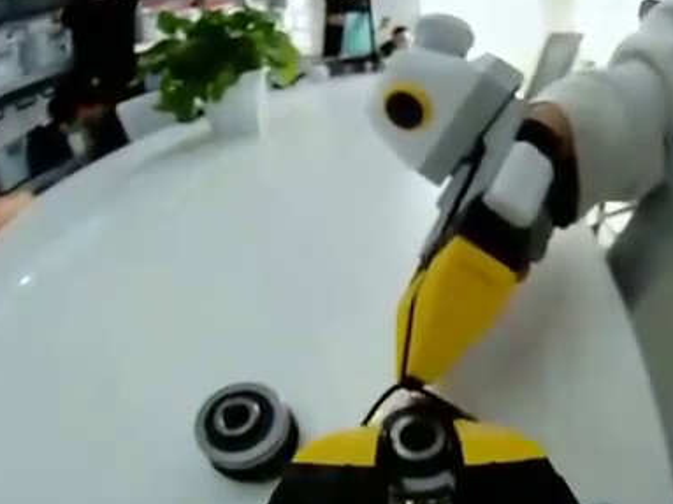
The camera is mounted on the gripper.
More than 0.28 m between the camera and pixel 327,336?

no

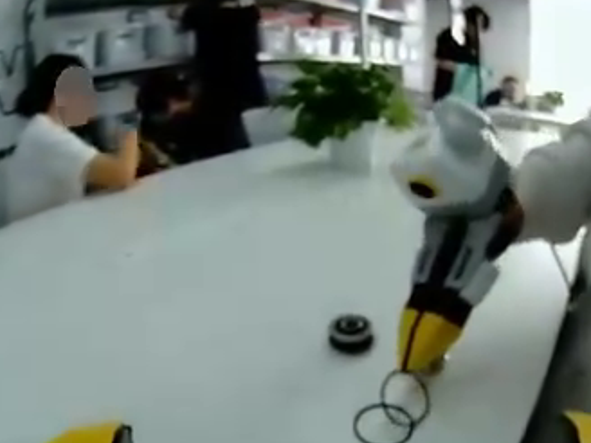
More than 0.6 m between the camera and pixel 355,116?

yes

